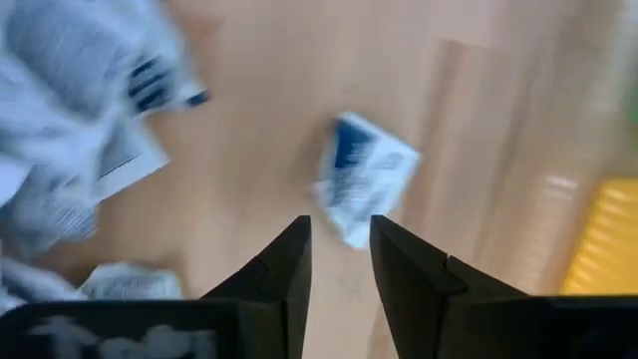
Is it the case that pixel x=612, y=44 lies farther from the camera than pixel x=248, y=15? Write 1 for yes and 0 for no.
1
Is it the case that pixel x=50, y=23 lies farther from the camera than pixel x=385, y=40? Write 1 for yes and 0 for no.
0
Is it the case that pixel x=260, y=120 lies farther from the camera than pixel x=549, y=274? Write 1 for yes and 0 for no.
0
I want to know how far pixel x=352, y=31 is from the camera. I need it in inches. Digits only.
5
